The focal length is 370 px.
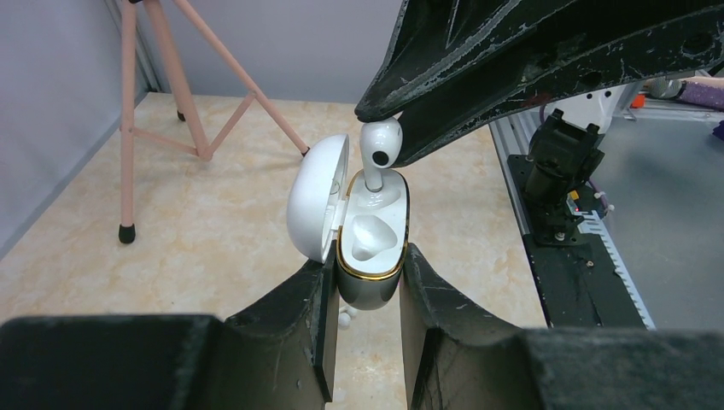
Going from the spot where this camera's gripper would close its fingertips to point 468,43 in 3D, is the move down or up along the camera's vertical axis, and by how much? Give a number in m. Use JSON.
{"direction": "up", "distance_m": 0.071}

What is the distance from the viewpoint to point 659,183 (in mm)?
630

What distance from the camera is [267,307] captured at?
0.278 feet

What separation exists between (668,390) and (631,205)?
0.687 metres

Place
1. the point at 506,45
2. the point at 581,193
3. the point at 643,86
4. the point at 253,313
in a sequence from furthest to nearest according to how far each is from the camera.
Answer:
the point at 643,86, the point at 581,193, the point at 506,45, the point at 253,313

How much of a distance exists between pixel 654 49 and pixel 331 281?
134mm

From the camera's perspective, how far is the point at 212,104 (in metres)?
0.747

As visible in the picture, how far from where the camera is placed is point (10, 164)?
525 millimetres

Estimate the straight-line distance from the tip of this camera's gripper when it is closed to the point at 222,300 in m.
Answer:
0.368

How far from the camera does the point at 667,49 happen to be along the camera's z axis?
125mm

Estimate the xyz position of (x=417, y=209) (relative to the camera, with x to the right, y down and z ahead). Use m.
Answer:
(0.076, 0.007, 0.571)

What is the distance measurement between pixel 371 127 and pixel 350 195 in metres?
0.026

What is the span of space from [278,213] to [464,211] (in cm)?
28.5

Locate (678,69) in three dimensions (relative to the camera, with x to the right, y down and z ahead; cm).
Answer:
(11.0, -4.8, 12.9)

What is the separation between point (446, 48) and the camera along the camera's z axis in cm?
12.3

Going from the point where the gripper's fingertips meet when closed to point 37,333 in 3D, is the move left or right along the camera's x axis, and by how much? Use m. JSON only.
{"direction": "left", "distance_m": 0.030}

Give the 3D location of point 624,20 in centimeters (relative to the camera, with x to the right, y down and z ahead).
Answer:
(8.9, -6.4, 12.6)

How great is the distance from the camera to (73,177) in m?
0.603

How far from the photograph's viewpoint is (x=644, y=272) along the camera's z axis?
50.1 centimetres

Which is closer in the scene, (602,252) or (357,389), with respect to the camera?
(357,389)

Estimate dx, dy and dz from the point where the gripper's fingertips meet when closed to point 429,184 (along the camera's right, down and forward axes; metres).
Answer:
(0.101, -0.054, 0.462)

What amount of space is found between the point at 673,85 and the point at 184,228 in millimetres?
1012

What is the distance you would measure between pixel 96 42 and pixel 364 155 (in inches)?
30.96

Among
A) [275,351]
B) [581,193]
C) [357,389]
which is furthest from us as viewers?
[581,193]

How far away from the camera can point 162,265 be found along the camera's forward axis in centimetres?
48.5

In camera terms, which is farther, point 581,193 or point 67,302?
point 581,193

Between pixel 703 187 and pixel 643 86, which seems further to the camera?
pixel 643 86
